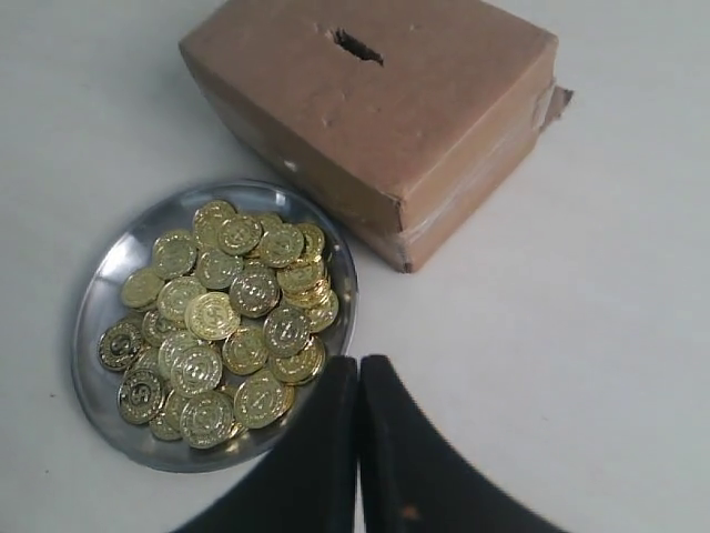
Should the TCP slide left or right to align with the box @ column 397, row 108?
right
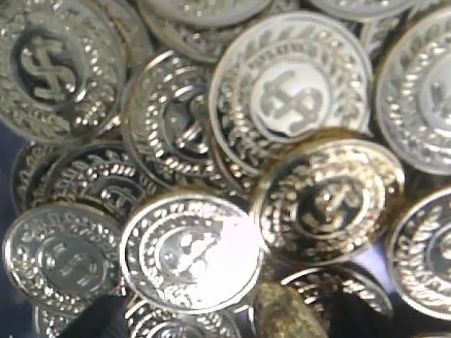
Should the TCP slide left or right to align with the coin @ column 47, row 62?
left
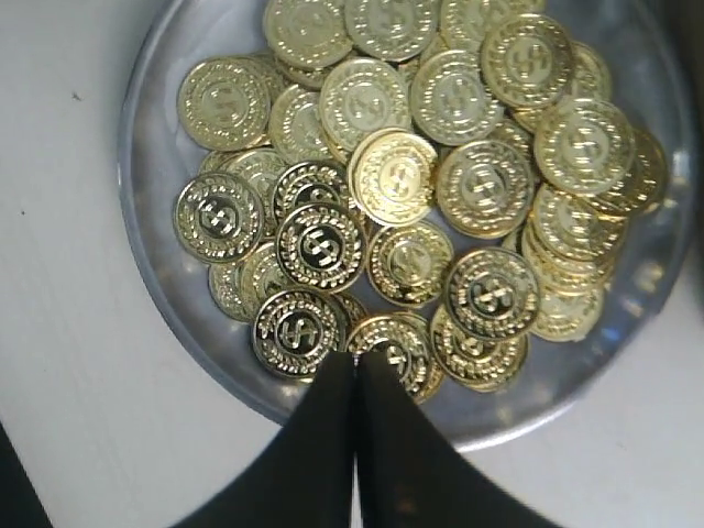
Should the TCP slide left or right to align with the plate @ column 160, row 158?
left
